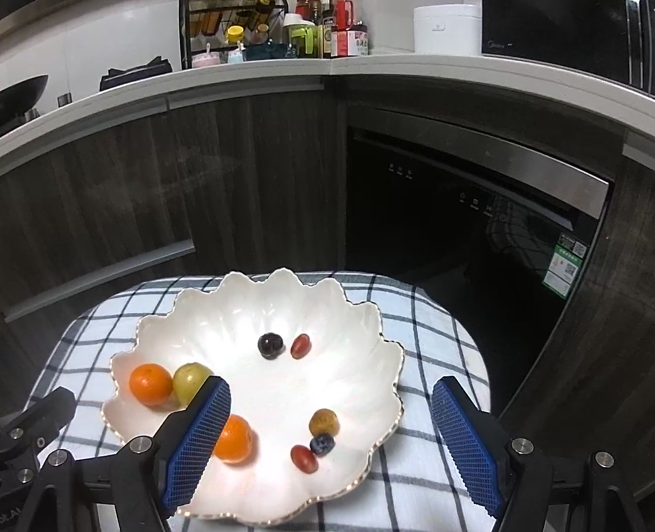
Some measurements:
Find out if the surface at (x=588, y=380) is farther than 30 inches from the camera
(yes/no)
Answer: No
Tell me how far it is between the surface at (x=501, y=167) and the surface at (x=251, y=105). In inches, please.
Answer: 20.6 inches
camera to the surface at (x=251, y=105) distance pls
In inches, please.
Answer: 25.0 inches
distance from camera to the surface at (x=79, y=333)? In inches, please.
Answer: 14.8 inches
The surface at (x=386, y=399) — depth? In inches, please.
Answer: 9.8 inches
